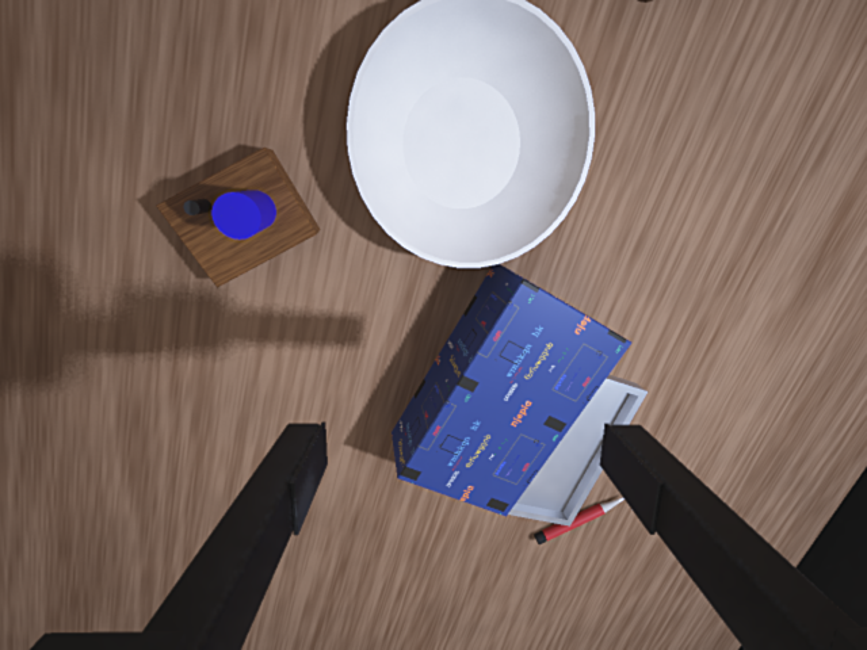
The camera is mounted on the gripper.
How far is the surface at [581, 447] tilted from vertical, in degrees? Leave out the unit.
90
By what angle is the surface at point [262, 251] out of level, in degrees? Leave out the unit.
0
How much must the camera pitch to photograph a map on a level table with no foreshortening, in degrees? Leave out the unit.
22
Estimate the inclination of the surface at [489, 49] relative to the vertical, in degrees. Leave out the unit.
47
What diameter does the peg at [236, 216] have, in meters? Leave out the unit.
0.021
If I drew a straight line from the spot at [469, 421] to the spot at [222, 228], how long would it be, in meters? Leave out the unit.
0.177
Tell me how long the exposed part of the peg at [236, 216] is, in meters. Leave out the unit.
0.039
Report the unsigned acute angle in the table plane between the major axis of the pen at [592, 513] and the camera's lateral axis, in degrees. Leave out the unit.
23
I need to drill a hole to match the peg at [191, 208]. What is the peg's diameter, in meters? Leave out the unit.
0.007
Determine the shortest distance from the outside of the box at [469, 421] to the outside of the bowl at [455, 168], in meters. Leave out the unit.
0.008
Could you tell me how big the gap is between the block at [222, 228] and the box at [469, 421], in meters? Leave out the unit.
0.112
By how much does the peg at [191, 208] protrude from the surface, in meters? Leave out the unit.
0.019
